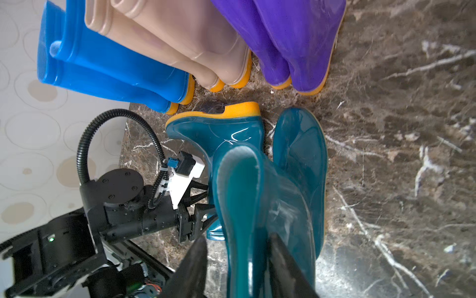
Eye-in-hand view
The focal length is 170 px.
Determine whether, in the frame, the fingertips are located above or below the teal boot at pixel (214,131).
below

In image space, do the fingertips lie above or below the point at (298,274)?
above

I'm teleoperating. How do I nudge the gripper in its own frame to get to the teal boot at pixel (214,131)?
left by 5.2 cm; down by 4.3 cm; forward by 27.2 cm

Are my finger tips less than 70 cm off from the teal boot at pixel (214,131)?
yes

